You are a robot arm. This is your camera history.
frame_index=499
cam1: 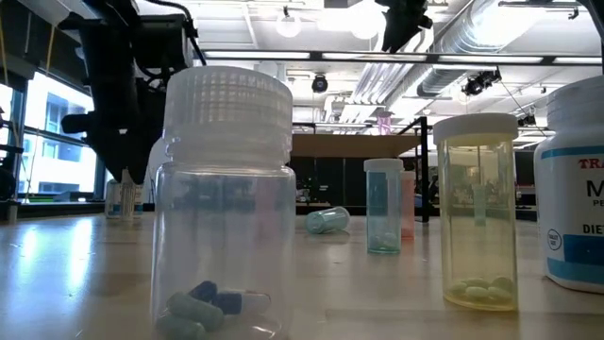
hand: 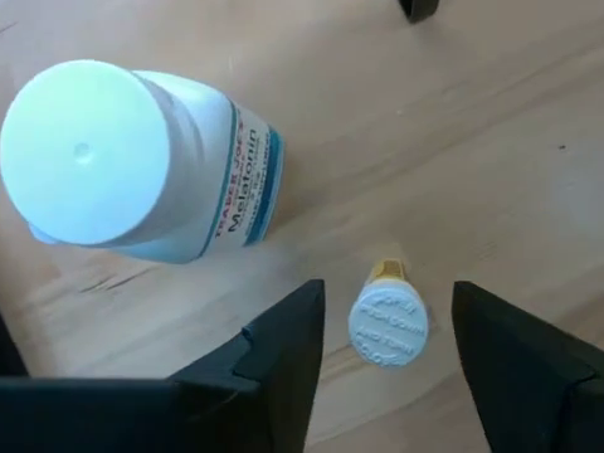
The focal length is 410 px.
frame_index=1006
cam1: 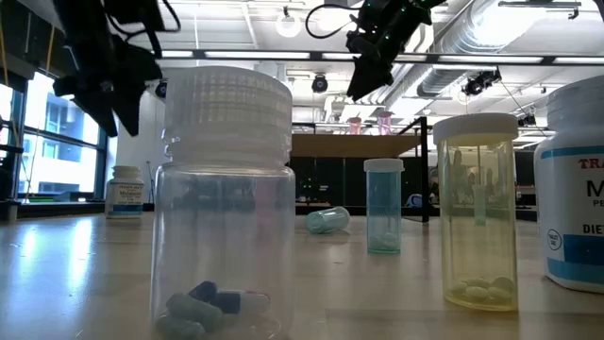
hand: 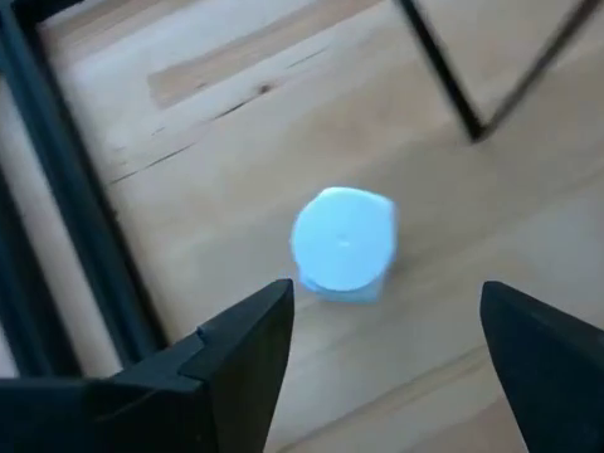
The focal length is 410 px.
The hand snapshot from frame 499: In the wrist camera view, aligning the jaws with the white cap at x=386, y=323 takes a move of 0.3 cm to the left and 0.3 cm down.
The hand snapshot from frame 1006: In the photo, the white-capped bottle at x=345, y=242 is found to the left of the gripper.
